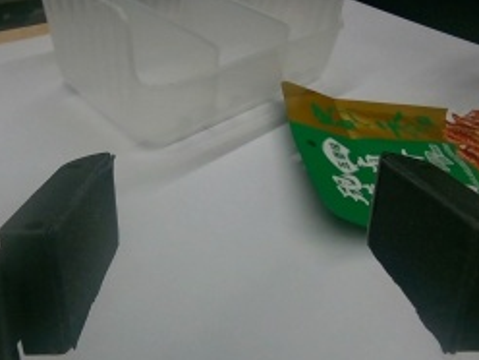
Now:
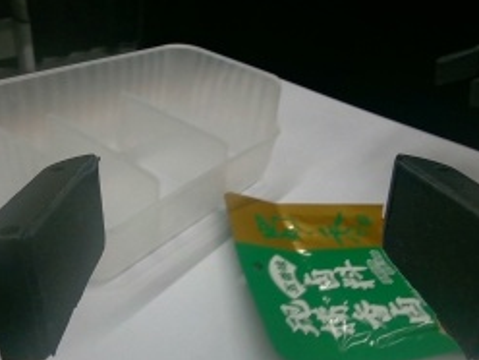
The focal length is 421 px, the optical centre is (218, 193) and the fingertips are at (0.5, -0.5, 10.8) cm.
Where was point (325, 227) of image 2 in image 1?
[383, 121]
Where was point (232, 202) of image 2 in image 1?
[289, 90]
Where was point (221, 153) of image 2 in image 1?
[282, 35]
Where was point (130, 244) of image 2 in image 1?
[186, 110]
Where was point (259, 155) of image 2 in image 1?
[320, 48]
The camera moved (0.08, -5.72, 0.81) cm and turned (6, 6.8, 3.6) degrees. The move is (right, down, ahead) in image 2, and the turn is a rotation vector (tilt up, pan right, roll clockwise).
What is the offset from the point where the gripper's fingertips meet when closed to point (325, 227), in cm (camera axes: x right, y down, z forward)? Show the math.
In image 1: (383, 121)
Lens distortion: small
With the camera's turn undone = (383, 121) rotated by (-6, -6.8, -3.6) degrees = (323, 159)
Parallax in y = 159 − 227 = -68 px
Pixels from centre = 159 − 193 = -34 px
Depth = (focal length × move down − pixels from centre × move ahead) ÷ parallax = (421 × (-5.72) − (-34) × 0.81) ÷ (-68) = (-2408.12 − (-27.54)) ÷ (-68) = -2380.58 ÷ (-68) = 35.0 cm
Right of the camera = (x − centre x) × depth ÷ focal length = (325 − 218) × 35.0 ÷ 421 = 8.9 cm
Down from the camera = (y − centre y) × depth ÷ focal length = (227 − 193) × 35.0 ÷ 421 = 2.8 cm
Offset = (right, down, depth) − fingertips = (8.9, 2.8, 35.0) − (0.5, -0.5, 10.8) = (8.4, 3.3, 24.2) cm
Between the fingers? no
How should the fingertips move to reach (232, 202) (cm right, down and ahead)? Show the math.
In image 1: (289, 90)
Lens distortion: small
With the camera's turn undone = (289, 90) rotated by (-6, -6.8, -3.6) degrees = (232, 134)
Parallax in y = 134 − 202 = -68 px
Pixels from centre = 134 − 193 = -59 px
Depth = (focal length × move down − pixels from centre × move ahead) ÷ parallax = (421 × (-5.72) − (-59) × 0.81) ÷ (-68) = (-2408.12 − (-47.79)) ÷ (-68) = -2360.33 ÷ (-68) = 34.7 cm
Right of the camera = (x − centre x) × depth ÷ focal length = (232 − 218) × 34.7 ÷ 421 = 1.2 cm
Down from the camera = (y − centre y) × depth ÷ focal length = (202 − 193) × 34.7 ÷ 421 = 0.7 cm
Offset = (right, down, depth) − fingertips = (1.2, 0.7, 34.7) − (0.5, -0.5, 10.8) = (0.7, 1.2, 23.9) cm
Between the fingers? no
